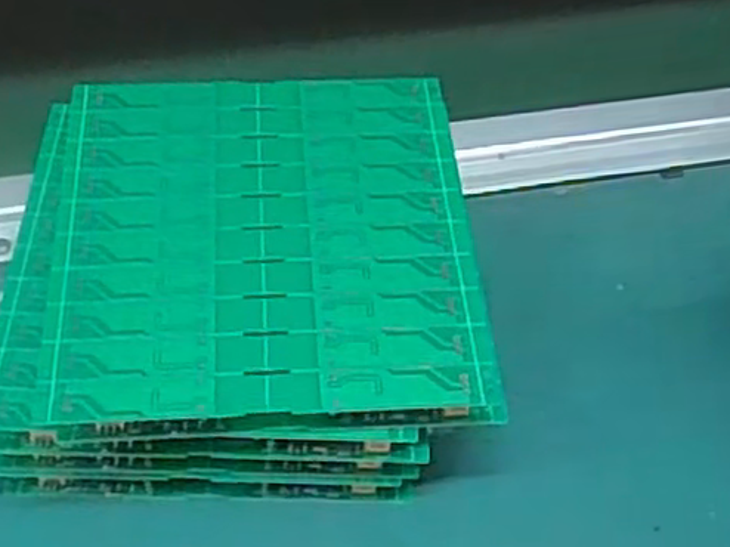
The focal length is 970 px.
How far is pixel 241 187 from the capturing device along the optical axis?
1.090 ft

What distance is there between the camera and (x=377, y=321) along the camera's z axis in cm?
30.3

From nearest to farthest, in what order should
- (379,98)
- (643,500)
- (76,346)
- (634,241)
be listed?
(76,346) → (643,500) → (379,98) → (634,241)

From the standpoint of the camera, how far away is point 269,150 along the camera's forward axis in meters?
0.343

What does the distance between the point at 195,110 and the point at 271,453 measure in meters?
0.130

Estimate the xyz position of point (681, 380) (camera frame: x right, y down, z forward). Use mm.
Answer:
(113, 38, 356)

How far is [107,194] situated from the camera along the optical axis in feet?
1.070

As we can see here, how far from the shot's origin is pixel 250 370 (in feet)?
0.950

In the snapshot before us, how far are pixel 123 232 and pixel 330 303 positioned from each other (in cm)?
7.4

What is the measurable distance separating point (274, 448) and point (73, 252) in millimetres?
92

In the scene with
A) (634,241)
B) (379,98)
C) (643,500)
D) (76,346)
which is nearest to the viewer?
(76,346)

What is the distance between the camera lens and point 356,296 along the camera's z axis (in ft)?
1.010

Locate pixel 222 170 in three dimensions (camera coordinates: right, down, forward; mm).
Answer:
(-50, -36, 336)

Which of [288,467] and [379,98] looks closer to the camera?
[288,467]

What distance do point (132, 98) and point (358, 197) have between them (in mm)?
96

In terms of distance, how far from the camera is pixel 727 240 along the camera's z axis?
1.306 feet

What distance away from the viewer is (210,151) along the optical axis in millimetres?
341

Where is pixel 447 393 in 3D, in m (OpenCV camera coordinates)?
(0.024, 0.036, 0.289)

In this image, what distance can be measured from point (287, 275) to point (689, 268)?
0.561ft

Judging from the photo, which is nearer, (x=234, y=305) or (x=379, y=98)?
(x=234, y=305)

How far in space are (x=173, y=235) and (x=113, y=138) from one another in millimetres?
49

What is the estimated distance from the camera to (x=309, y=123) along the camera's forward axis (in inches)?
13.87

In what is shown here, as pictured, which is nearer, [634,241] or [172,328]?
[172,328]
